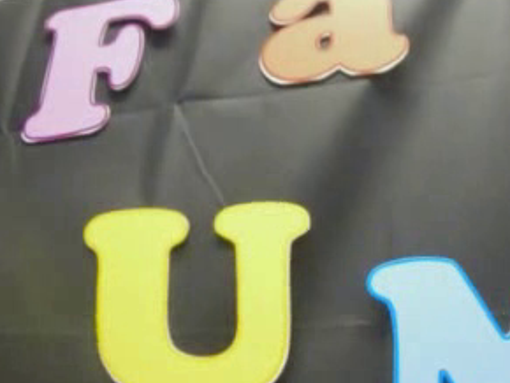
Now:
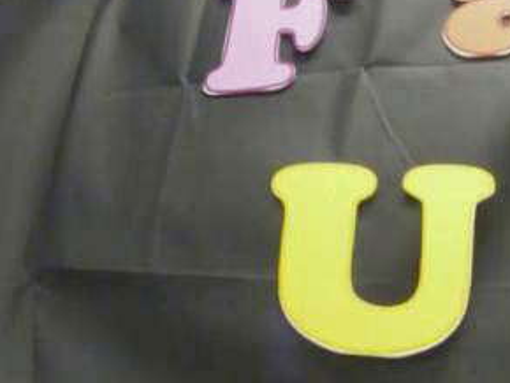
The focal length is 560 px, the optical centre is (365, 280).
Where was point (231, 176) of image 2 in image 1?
[51, 227]
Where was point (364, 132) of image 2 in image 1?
[178, 172]
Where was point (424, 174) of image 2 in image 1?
[236, 214]
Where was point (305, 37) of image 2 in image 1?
[120, 75]
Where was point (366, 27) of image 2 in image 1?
[183, 59]
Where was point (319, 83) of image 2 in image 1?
[133, 123]
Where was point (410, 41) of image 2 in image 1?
[226, 71]
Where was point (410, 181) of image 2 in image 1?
[222, 223]
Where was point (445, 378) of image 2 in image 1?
out of view
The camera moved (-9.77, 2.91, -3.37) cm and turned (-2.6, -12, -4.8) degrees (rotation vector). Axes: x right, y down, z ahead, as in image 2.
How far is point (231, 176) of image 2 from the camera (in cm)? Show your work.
Same point in image 1: (51, 227)
Lens distortion: too large to triangulate
Depth ~ 94.8 cm
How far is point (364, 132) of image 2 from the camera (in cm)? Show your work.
Same point in image 1: (178, 172)
Lens distortion: too large to triangulate
Depth ~ 90.8 cm
